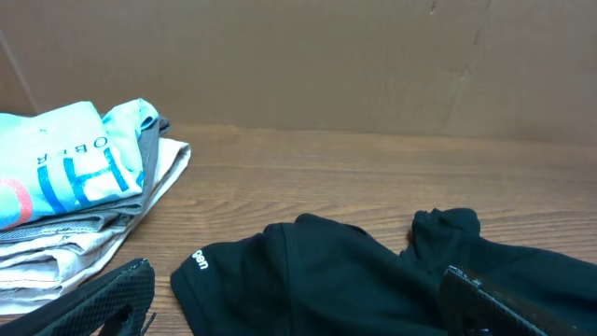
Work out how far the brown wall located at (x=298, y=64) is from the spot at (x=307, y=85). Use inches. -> 1.6
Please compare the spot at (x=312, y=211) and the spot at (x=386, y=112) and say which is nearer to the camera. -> spot at (x=312, y=211)
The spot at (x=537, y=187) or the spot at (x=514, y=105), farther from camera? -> spot at (x=514, y=105)
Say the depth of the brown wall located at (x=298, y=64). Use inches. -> 21.5
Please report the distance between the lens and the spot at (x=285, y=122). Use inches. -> 23.9
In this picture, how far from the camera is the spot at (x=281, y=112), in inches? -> 23.4
